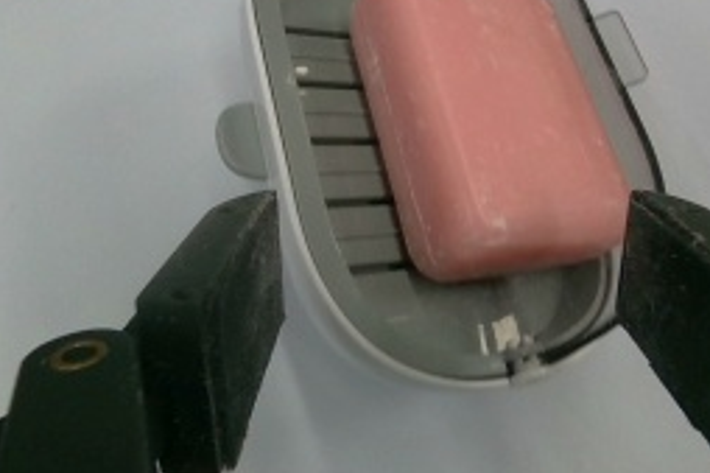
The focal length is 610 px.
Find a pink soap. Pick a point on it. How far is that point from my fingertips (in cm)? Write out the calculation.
Where the fingertips would meet: pixel (451, 250), depth ≈ 11.2 cm
Pink soap: pixel (501, 166), depth ≈ 12.7 cm
Forward = object depth - fingertip depth = 12.7 - 11.2 = 1.5 cm
Right of the fingertips ≈ 1.2 cm
Down from the fingertips ≈ -1.6 cm
Straight-line distance = sqrt(forward^2 + right^2 + down^2) = sqrt(1.5^2 + 1.2^2 + (-1.6)^2) = 2.5 cm
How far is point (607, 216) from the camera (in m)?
0.130
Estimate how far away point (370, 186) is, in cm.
13.8
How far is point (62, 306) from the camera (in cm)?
17.9
